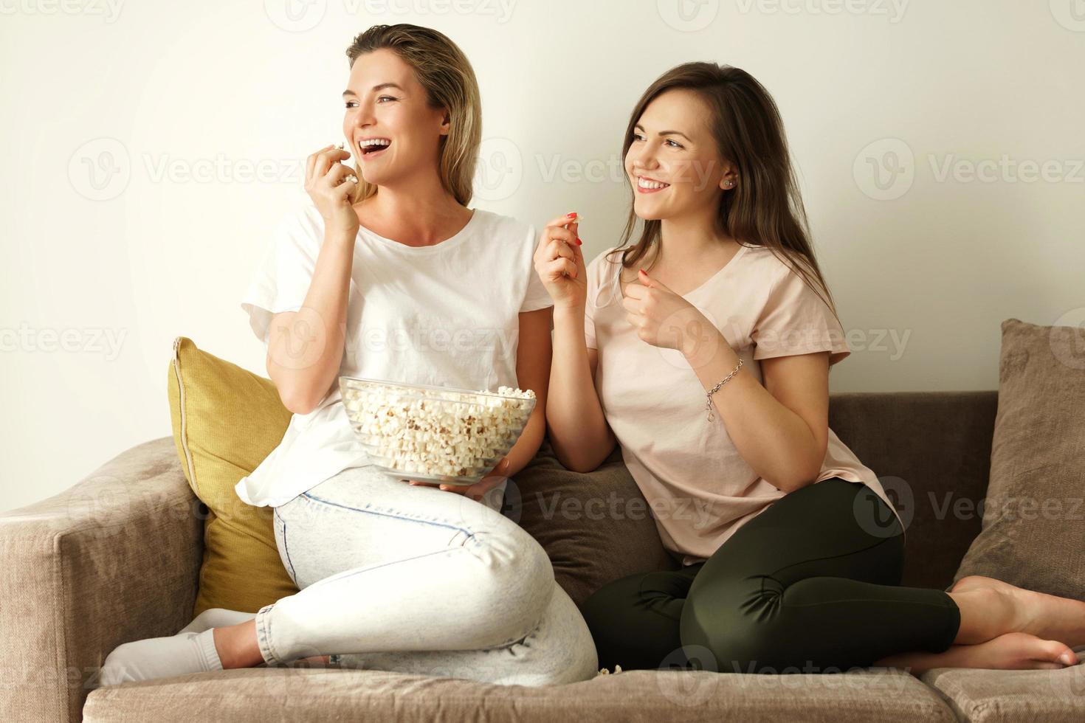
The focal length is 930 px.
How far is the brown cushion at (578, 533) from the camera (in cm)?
162.2
